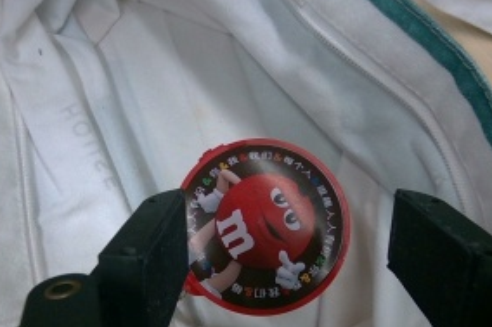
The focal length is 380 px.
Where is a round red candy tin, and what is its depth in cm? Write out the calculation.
Pixel: (267, 205)
Opposite edges: (262, 138), (271, 313)
Apparent size = √((271 − 262)² + (313 − 138)²) = 175 px
Real size ≈ 6.3 cm
Depth = focal length × real size ÷ apparent size = 380 × 6.3 ÷ 175 = 13.7 cm
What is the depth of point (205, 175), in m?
0.137
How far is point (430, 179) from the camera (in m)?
0.166
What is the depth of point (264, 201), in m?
0.134
